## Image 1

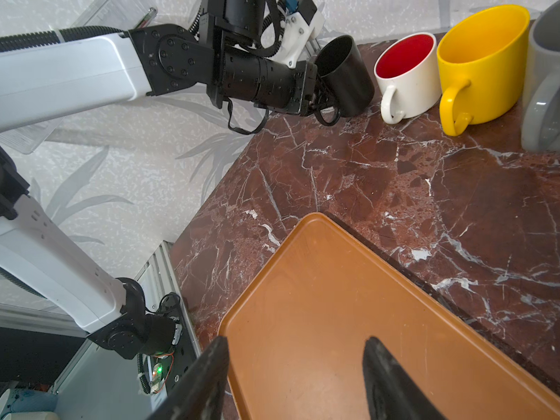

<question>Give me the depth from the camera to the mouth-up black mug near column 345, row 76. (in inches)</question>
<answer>15.2</answer>
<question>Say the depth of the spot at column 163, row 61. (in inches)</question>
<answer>10.1</answer>
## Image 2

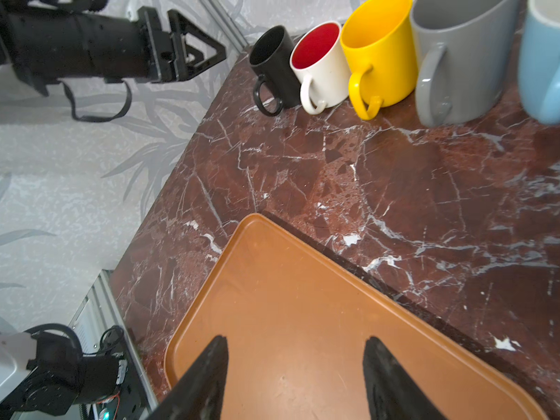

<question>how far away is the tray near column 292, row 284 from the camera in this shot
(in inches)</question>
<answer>12.2</answer>
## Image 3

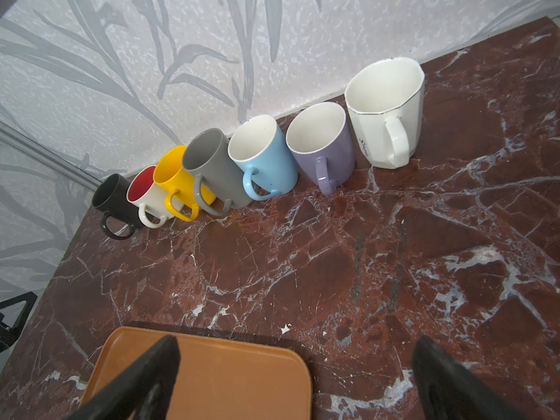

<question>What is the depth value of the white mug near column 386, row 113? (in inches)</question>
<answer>9.5</answer>
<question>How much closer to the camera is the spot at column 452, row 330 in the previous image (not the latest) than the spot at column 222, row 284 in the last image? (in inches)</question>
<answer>7.0</answer>
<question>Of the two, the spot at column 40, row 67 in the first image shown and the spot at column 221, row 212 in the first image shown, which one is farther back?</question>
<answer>spot at column 221, row 212 in the first image shown</answer>
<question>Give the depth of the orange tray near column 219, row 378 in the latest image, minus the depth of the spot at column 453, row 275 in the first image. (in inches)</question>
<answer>2.2</answer>
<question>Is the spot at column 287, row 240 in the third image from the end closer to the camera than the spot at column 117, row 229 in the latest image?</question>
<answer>yes</answer>
